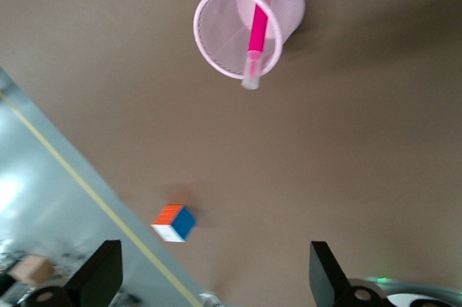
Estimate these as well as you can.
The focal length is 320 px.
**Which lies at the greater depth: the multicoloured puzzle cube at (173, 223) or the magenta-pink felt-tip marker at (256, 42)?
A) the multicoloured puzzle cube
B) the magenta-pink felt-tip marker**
A

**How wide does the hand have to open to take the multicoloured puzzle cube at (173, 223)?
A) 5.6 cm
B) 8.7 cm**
B

